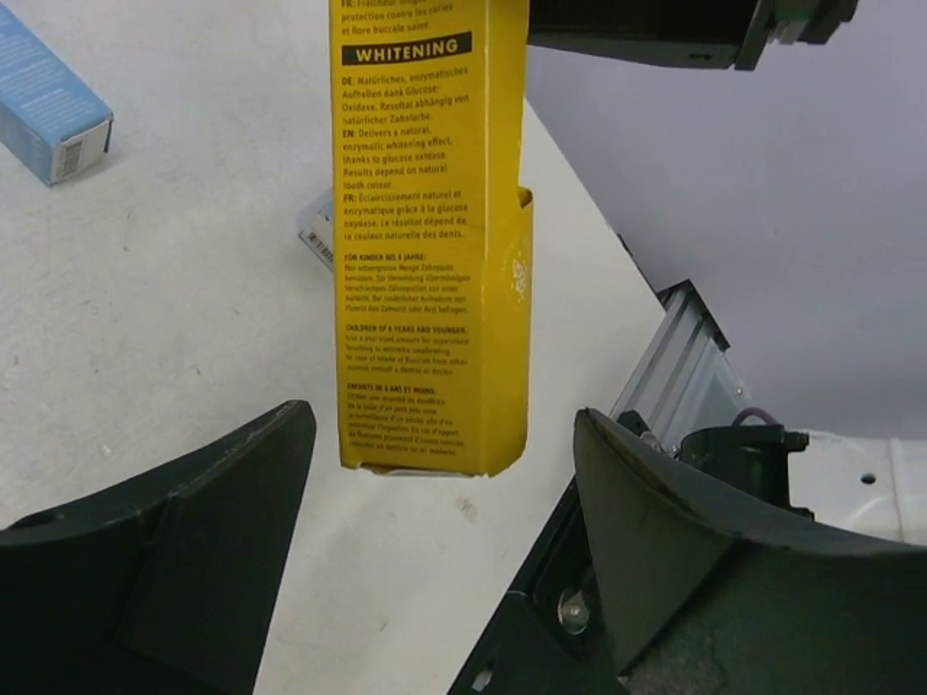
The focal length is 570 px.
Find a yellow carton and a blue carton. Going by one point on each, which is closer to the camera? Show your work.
Yellow carton: at (432, 210), depth ≈ 11.0 cm
Blue carton: at (55, 123), depth ≈ 23.7 cm
Comparison: 11.0 < 23.7
Closer: yellow carton
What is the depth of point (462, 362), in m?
0.11
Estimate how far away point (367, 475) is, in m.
0.32
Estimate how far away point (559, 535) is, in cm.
39.4
